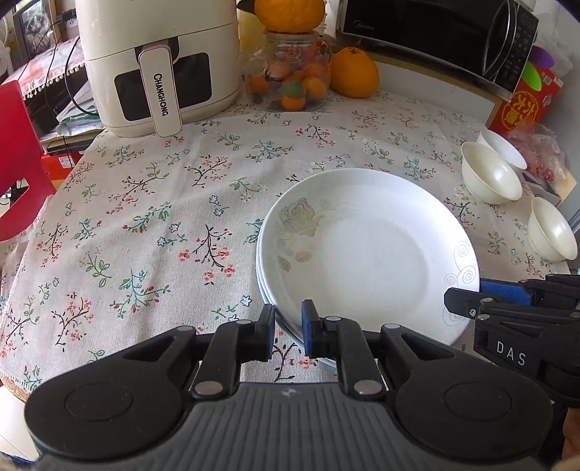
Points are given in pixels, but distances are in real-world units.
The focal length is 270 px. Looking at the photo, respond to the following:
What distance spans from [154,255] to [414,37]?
1.851ft

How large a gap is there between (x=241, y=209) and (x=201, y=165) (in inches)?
3.46

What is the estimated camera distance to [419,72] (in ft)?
1.479

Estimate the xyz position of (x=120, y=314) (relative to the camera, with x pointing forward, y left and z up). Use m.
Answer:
(0.188, 0.139, -0.057)

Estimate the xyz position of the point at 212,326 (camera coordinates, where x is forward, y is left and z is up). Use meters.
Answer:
(0.191, 0.056, -0.060)

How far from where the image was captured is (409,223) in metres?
0.218

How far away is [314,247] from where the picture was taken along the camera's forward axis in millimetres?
206

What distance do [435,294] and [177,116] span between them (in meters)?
0.319

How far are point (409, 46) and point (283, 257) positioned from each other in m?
0.496

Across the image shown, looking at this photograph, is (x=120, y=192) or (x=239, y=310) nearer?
(x=239, y=310)

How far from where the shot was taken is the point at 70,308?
18.3 centimetres

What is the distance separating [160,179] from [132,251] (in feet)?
0.322

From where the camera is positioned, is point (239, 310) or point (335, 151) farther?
point (335, 151)

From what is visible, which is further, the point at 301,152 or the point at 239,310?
the point at 301,152

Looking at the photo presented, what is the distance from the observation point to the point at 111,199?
0.851ft

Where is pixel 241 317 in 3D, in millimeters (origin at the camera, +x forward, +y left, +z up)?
(196, 35, -54)

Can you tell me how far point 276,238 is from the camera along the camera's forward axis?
0.193 metres

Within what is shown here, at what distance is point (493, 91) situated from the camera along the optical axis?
0.465 m

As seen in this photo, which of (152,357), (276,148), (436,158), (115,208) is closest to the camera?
(152,357)

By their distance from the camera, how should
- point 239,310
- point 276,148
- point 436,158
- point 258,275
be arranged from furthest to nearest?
1. point 436,158
2. point 276,148
3. point 239,310
4. point 258,275

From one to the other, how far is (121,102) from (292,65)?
245mm

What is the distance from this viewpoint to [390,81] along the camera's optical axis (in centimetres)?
48.0

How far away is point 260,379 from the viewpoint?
0.171 m
